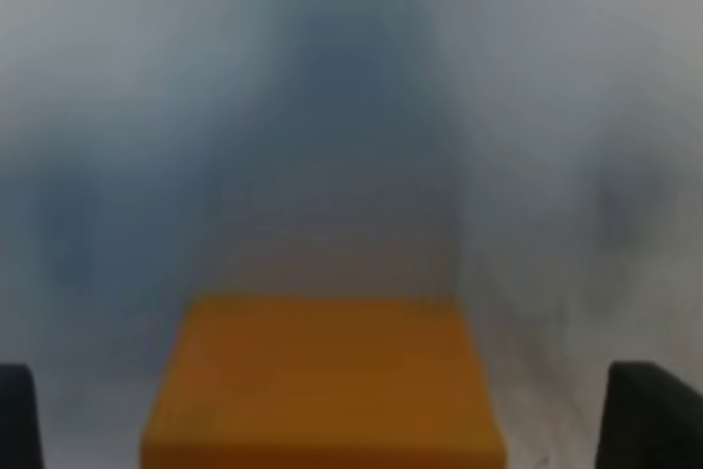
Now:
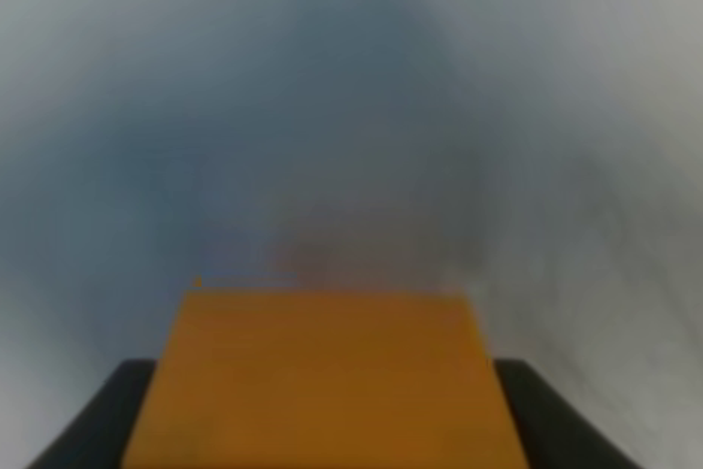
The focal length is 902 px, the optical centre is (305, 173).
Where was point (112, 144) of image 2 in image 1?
[143, 105]
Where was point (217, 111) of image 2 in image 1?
[254, 86]
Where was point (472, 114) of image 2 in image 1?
[506, 124]
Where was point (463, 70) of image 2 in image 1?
[504, 79]
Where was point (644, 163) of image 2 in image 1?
[664, 196]
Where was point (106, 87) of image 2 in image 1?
[147, 46]
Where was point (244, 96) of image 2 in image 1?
[284, 74]
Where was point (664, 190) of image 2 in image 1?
[680, 226]
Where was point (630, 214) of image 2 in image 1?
[644, 245]
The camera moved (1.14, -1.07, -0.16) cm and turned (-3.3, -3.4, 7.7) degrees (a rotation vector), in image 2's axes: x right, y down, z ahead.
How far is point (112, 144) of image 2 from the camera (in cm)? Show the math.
Match in image 1: (143, 105)
Lens distortion: small
With the camera's turn undone = (143, 105) rotated by (3.3, 3.4, -7.7) degrees = (186, 72)
Parallax in x = 186 − 112 = 74 px
Pixels from centre = 186 − 305 = -119 px
Depth = (focal length × move right − pixels from centre × move ahead) ÷ parallax = (902 × 1.14 − (-119) × (-0.16)) ÷ 74 = (1028.28 − 19.04) ÷ 74 = 1009.24 ÷ 74 = 13.6 cm
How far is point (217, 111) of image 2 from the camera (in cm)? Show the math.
Match in image 1: (254, 86)
Lens distortion: small
With the camera's turn undone = (254, 86) rotated by (3.3, 3.4, -7.7) degrees = (293, 38)
Parallax in x = 293 − 217 = 76 px
Pixels from centre = 293 − 305 = -12 px
Depth = (focal length × move right − pixels from centre × move ahead) ÷ parallax = (902 × 1.14 − (-12) × (-0.16)) ÷ 76 = (1028.28 − 1.92) ÷ 76 = 1026.36 ÷ 76 = 13.5 cm
